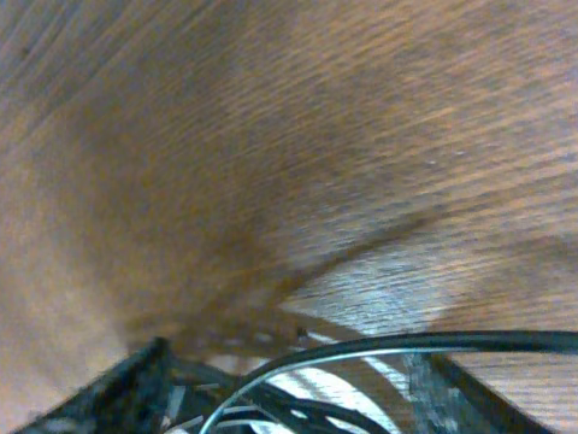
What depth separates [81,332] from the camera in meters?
0.180

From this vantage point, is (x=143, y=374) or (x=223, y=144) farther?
(x=223, y=144)

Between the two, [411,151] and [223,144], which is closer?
[411,151]

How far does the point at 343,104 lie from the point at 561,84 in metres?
0.039

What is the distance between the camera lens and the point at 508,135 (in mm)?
71

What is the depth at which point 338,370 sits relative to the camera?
113mm

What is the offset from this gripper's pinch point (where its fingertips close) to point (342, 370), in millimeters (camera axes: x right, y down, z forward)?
(14, 10, 18)

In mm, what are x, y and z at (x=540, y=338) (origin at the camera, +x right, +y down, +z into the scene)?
(53, 26, 82)

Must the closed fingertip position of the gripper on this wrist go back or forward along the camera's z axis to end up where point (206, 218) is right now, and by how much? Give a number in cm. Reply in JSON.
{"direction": "forward", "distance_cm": 2.0}

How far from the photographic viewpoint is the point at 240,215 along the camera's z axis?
10.8 cm

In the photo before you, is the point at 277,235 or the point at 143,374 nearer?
the point at 143,374

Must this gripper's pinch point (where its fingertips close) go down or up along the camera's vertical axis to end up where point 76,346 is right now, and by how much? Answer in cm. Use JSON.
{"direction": "down", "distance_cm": 2.8}

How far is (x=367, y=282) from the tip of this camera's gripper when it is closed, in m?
0.026

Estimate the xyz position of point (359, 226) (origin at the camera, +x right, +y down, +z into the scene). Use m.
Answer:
(0.017, 0.002, 0.092)

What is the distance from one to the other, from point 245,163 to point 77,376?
0.559 ft

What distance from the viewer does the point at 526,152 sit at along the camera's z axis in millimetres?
71

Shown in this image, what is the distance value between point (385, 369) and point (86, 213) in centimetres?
11.5

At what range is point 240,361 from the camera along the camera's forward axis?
0.133 metres

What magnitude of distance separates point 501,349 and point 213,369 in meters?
0.094

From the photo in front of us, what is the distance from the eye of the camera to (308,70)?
0.084m

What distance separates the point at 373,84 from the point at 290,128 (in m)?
0.022

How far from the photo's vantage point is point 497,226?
0.255ft

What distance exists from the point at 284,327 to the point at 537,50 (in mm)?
91

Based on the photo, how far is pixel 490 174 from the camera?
0.245 ft

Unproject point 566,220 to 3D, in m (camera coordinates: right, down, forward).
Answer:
(0.052, 0.001, 0.072)
